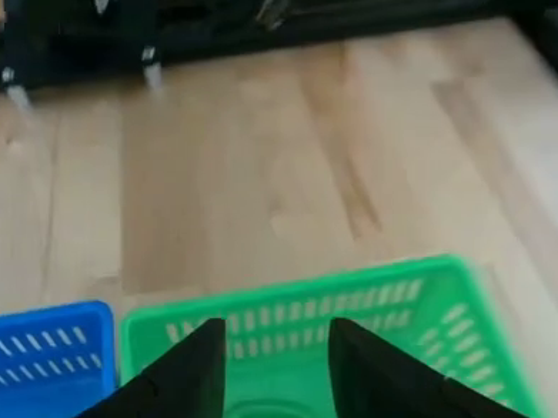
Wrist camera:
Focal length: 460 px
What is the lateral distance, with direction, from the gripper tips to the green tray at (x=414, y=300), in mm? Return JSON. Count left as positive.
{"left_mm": -73}
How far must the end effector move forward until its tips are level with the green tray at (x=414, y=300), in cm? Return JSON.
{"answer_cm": 10.1}
